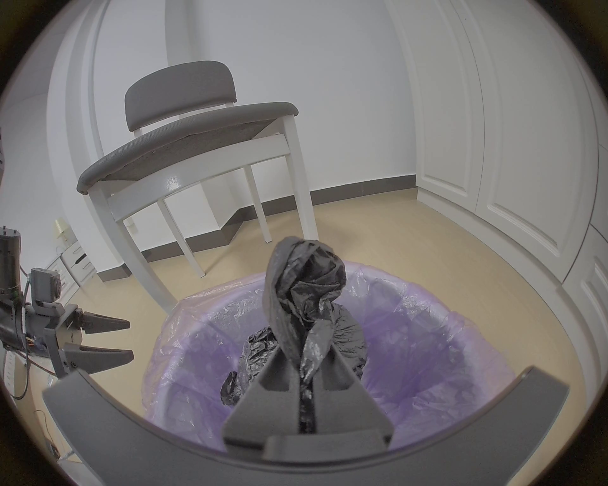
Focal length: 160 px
**depth from camera for the point at 247,160
In mm, please.**
239

**depth from camera for the point at 286,122
In mm, please.**
249

**depth from camera for the point at 185,274
In mm, please.**
651

